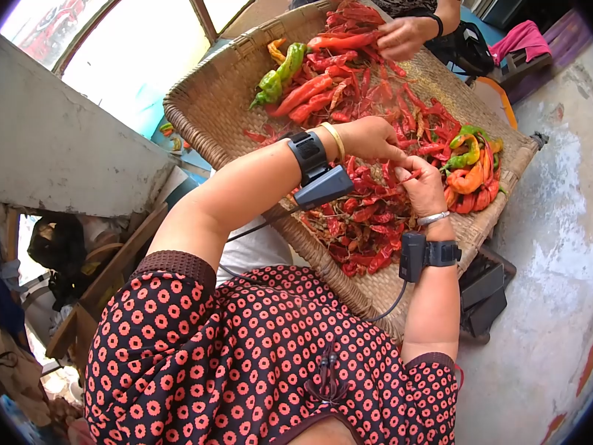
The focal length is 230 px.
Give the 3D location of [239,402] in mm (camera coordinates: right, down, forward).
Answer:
(-44, 141, 133)

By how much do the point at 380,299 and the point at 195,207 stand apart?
0.34 metres

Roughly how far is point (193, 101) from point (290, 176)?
0.741 ft

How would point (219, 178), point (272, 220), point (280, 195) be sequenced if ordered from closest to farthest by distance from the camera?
point (219, 178) → point (280, 195) → point (272, 220)

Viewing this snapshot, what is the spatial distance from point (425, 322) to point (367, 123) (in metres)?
0.29

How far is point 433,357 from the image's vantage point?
23.3 cm

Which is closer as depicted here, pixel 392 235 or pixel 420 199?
pixel 420 199

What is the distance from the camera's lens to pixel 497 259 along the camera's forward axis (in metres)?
0.43

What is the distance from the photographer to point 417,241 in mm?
279

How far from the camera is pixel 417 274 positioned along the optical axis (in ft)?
0.95

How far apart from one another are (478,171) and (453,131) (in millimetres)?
91

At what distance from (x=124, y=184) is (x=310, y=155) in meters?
0.61

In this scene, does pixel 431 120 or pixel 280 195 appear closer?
pixel 280 195

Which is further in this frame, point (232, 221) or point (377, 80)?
point (377, 80)

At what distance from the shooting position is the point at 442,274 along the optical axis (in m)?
0.27

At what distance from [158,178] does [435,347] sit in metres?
0.89

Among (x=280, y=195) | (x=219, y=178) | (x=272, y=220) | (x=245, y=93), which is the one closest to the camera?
(x=219, y=178)

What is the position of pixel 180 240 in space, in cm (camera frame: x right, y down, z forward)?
(-11.2, 1.8, 20.1)

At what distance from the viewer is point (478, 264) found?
441mm

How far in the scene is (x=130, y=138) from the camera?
48.2cm

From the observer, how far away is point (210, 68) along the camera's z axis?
0.961 feet

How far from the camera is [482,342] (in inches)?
16.75

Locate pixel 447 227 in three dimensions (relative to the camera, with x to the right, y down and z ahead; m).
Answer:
(0.209, 0.009, 0.266)
